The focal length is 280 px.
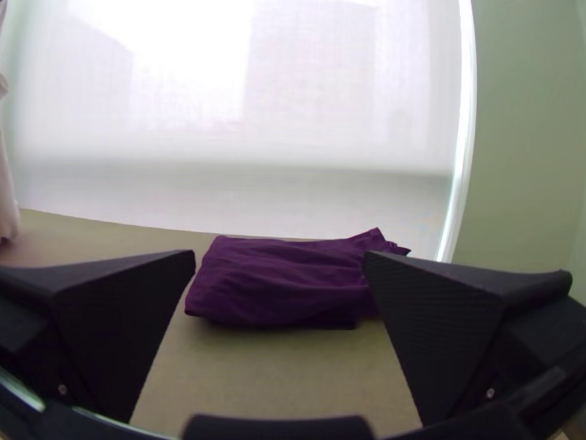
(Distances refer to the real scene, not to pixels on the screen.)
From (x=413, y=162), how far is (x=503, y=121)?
1.093 feet

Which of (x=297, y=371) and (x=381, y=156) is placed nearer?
(x=297, y=371)

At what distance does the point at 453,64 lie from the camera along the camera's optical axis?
1.936 feet

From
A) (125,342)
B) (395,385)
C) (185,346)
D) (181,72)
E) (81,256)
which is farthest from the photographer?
(181,72)

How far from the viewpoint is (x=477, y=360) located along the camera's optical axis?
47 mm

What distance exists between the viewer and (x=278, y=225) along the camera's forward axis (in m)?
0.666

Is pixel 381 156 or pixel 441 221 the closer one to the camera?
pixel 381 156

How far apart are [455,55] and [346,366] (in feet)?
2.580

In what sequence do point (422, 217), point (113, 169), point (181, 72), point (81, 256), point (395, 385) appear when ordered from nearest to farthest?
point (395, 385), point (81, 256), point (181, 72), point (113, 169), point (422, 217)

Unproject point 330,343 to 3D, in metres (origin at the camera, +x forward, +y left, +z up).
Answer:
(0.285, -0.042, -0.136)

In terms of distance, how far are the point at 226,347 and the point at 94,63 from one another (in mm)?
699

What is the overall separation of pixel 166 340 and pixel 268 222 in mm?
429

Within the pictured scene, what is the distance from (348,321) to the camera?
12.23 inches

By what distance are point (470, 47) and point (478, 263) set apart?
2.128ft

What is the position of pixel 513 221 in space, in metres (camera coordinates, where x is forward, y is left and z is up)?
(0.715, -0.729, -0.030)

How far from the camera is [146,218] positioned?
0.620 metres

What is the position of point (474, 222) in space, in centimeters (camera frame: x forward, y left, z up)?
(69.4, -52.8, -2.4)

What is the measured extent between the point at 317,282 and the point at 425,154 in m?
0.520

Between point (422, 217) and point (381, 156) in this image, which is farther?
point (422, 217)

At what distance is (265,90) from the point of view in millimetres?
568

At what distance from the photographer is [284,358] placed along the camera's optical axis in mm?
259

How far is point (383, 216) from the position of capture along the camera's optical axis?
699 millimetres

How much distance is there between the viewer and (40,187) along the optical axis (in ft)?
1.818
